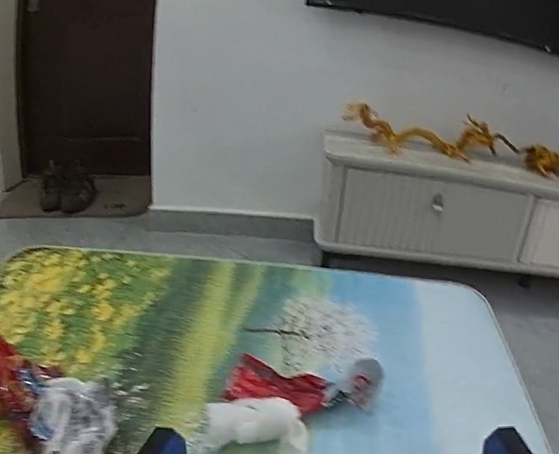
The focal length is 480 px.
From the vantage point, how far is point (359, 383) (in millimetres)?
341

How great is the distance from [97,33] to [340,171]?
61.02 inches

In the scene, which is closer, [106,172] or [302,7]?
[302,7]

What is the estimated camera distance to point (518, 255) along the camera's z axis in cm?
139.1

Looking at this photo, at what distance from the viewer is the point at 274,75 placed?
1.527 metres

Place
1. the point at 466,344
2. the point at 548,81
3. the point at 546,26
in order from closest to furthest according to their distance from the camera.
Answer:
the point at 466,344, the point at 546,26, the point at 548,81

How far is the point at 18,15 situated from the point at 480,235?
93.84 inches

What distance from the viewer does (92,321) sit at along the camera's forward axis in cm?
43.9

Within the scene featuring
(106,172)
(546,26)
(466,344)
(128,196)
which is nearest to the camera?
(466,344)

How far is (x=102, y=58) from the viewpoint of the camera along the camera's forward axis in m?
2.141

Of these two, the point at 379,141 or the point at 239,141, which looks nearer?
the point at 379,141

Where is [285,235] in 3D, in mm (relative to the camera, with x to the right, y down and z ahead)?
(22, 29, 1737)

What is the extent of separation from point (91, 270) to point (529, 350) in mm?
1187

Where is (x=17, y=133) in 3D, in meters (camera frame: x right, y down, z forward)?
(-1.401, -0.546, 2.255)

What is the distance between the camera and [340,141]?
1.441m

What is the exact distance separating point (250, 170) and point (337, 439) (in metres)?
1.401

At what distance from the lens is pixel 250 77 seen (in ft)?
5.045

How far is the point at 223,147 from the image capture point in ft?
5.390

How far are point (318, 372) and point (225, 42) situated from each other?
1352 mm

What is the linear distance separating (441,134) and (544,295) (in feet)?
2.241

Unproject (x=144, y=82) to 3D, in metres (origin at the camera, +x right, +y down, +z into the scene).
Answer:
(-0.653, -0.707, 2.165)

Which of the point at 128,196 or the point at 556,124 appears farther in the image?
the point at 128,196

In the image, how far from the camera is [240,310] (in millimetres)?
469
